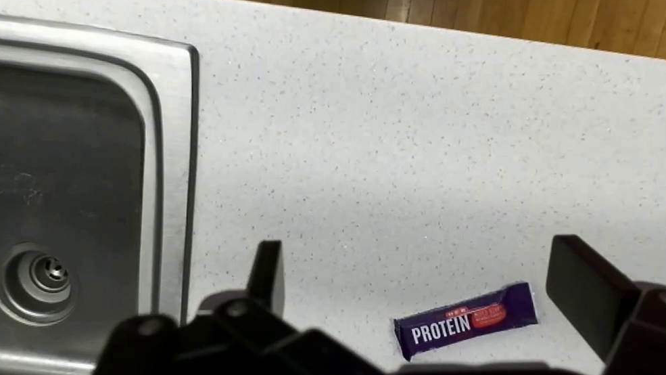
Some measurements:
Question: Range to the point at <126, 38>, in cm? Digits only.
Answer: 43.2

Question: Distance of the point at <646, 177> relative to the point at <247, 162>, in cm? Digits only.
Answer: 37.7

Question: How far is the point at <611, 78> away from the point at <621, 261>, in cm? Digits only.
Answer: 18.0

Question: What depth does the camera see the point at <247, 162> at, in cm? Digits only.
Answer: 46.3

